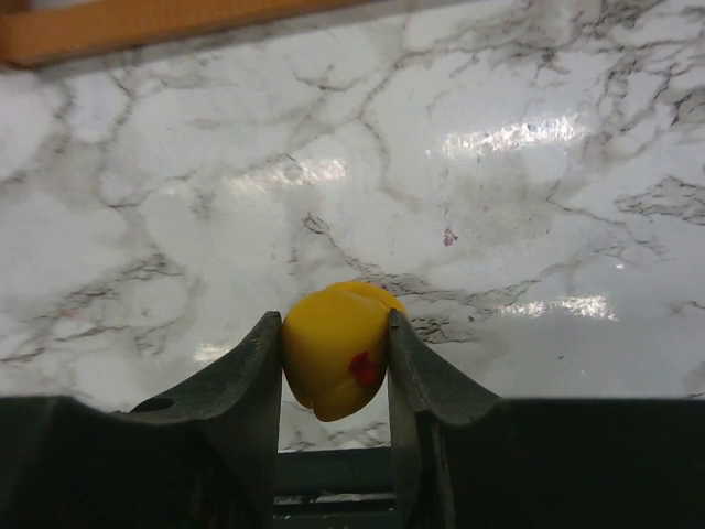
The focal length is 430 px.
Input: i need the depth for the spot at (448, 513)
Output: Around 6.1 cm.
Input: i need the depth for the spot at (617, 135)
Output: Around 20.2 cm.
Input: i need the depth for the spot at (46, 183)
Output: Around 24.1 cm.
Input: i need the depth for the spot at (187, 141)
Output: Around 22.8 cm.
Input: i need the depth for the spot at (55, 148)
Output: Around 23.8 cm.
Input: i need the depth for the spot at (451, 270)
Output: Around 21.9 cm.
